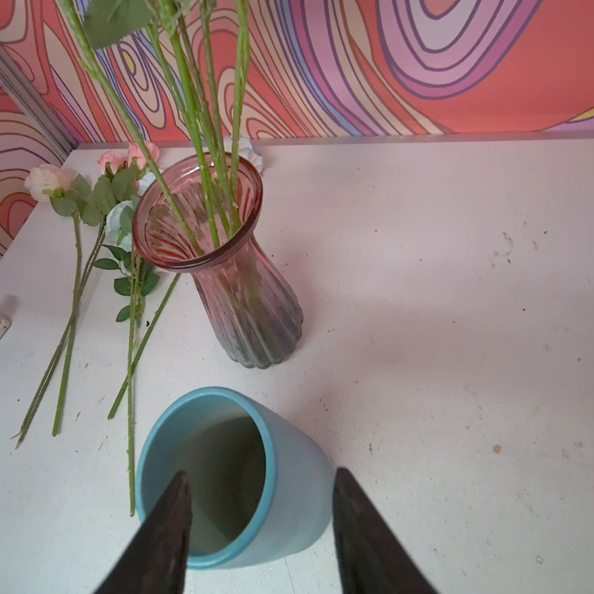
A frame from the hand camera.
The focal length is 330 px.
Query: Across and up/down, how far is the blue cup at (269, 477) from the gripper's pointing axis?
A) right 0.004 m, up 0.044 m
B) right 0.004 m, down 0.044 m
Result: B
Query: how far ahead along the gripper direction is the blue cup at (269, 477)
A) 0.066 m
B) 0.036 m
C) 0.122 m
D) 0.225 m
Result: B
